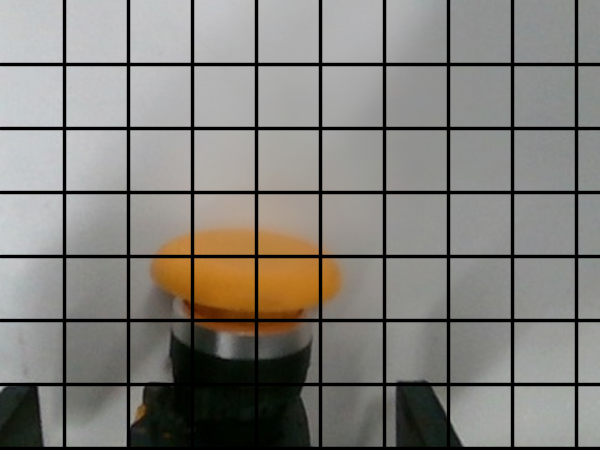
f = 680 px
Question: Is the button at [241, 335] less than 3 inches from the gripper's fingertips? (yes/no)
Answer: Yes.

